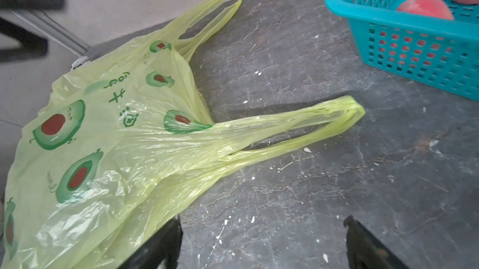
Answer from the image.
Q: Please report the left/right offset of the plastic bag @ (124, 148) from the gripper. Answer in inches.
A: It comes to 5.9 inches to the left.
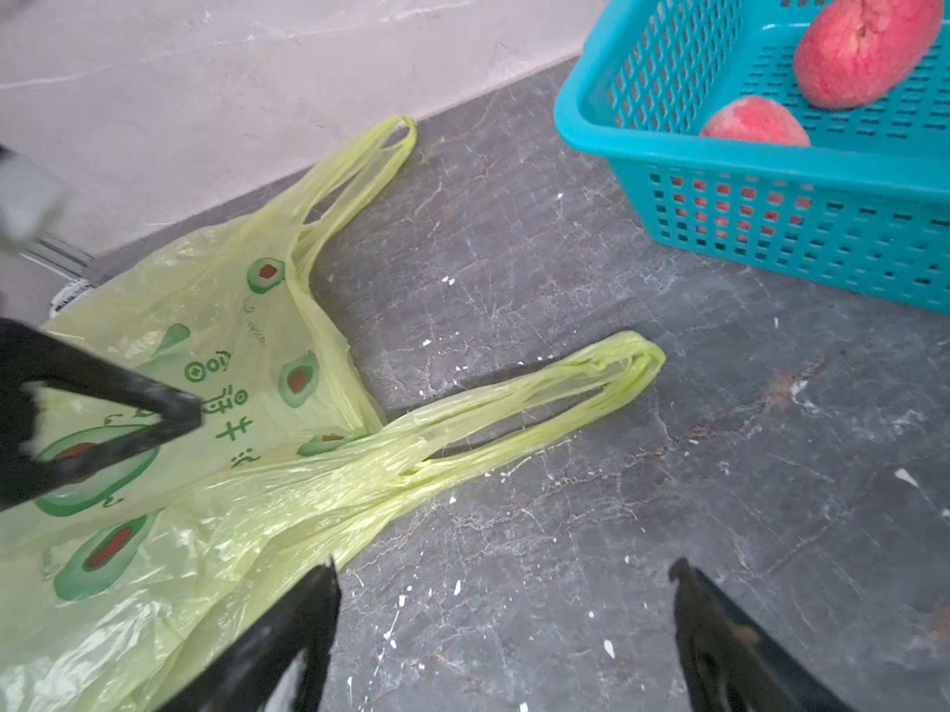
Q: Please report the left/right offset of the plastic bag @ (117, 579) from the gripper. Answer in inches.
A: It comes to 7.9 inches to the left.
